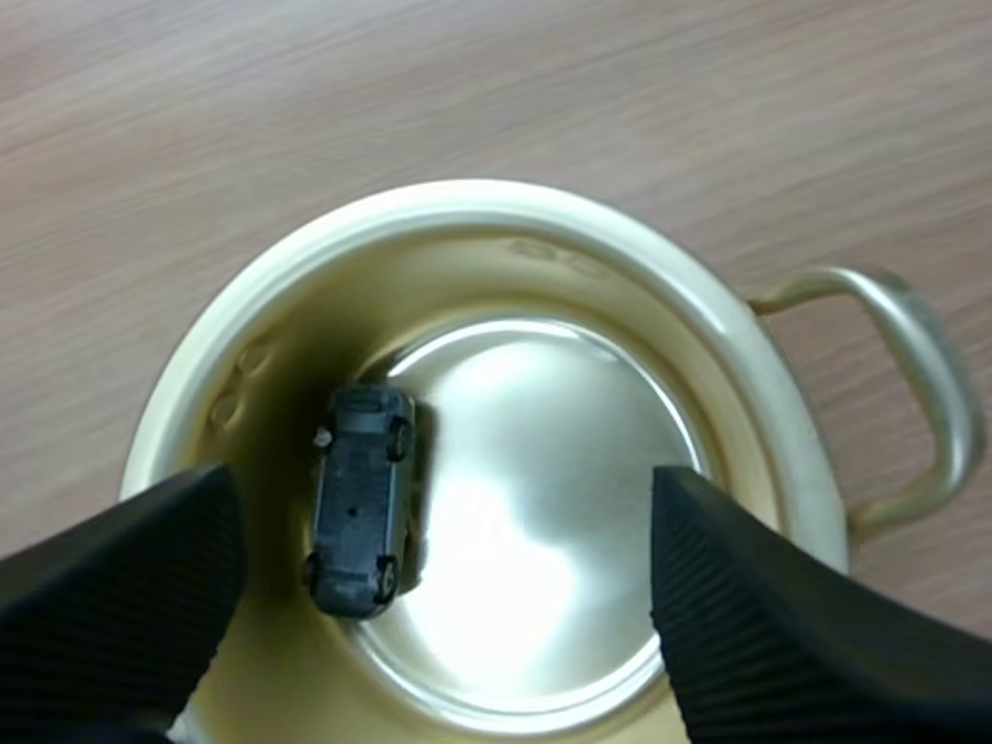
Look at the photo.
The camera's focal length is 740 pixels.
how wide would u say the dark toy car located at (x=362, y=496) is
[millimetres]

~28 millimetres.

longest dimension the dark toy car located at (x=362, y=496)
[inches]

~2.6 inches.

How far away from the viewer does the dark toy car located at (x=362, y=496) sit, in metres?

~0.216 metres.

